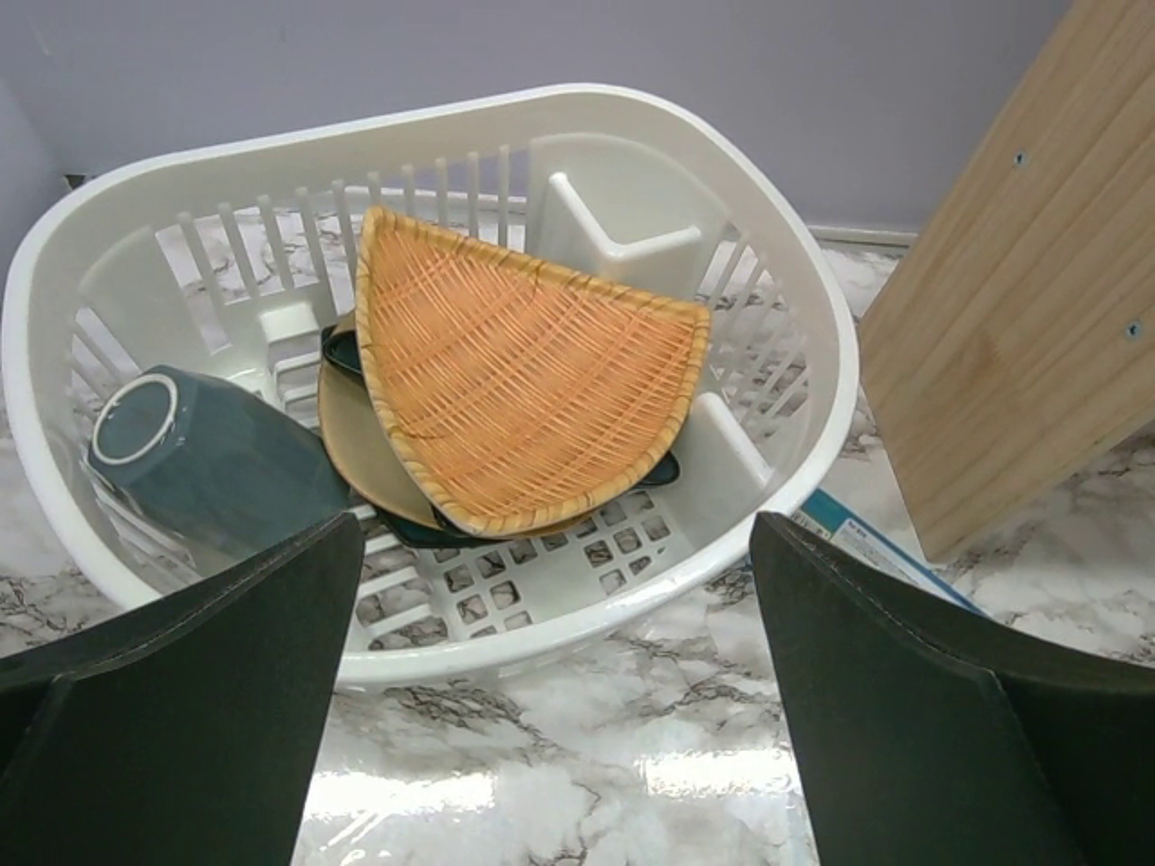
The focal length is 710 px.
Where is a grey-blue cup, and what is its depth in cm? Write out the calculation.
Pixel: (206, 459)
Edge pixels: (177, 532), (262, 400)
Apparent span = √((262 − 177)² + (532 − 400)²) = 157 px
Actual span ≈ 7.5 cm
Distance from the camera = focal length × actual span / apparent span = 710 × 7.5 / 157 = 33.9 cm
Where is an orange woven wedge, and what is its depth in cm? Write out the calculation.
Pixel: (531, 383)
Edge pixels: (362, 351), (669, 444)
Apparent span = √((669 − 362)² + (444 − 351)²) = 321 px
Actual span ≈ 18.1 cm
Distance from the camera = focal length × actual span / apparent span = 710 × 18.1 / 321 = 40.0 cm
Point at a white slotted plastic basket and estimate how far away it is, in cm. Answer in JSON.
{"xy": [206, 260], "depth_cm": 41.9}
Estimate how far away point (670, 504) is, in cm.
47.7
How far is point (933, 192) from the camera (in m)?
0.657
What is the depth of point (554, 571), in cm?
44.9
